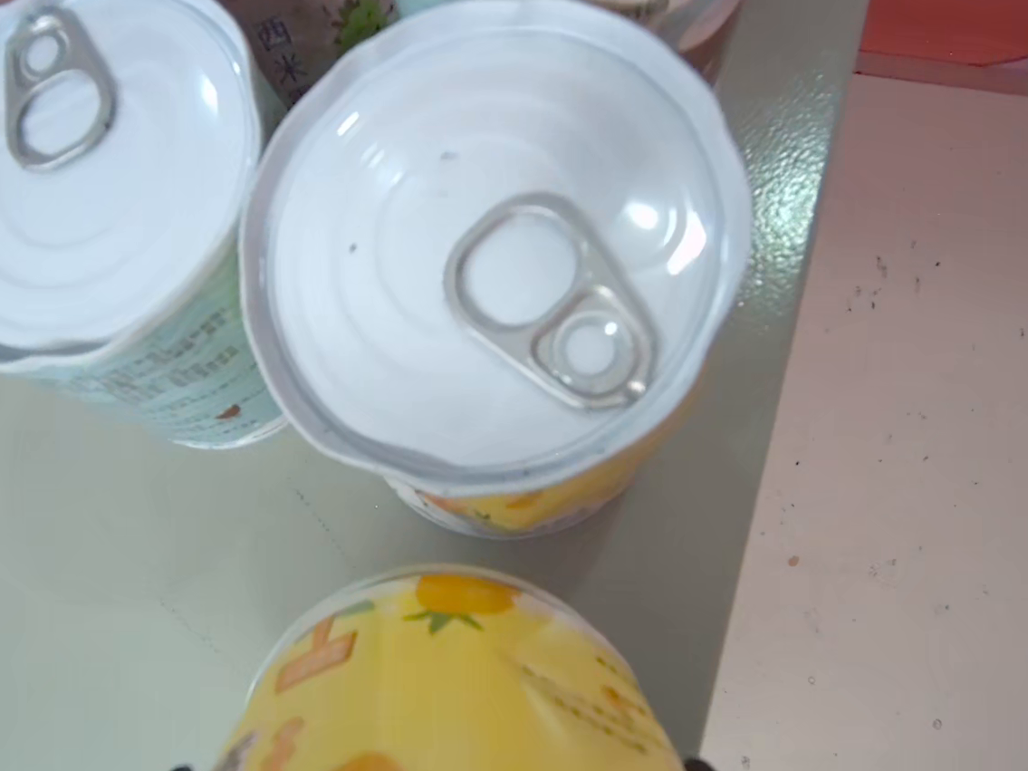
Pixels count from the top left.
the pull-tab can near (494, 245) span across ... 75mm
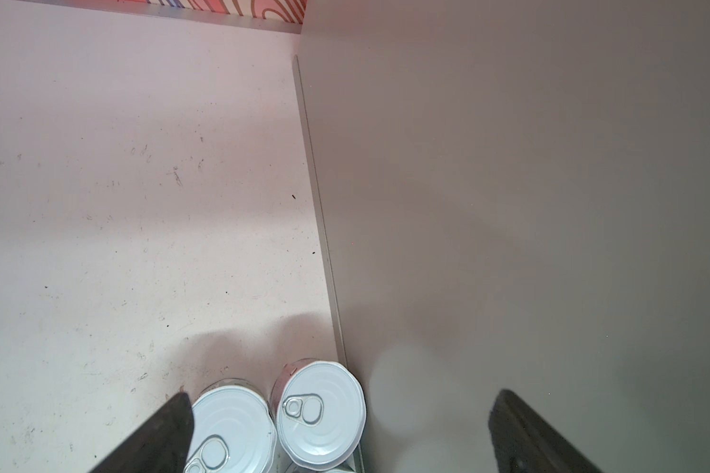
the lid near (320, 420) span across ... 72mm
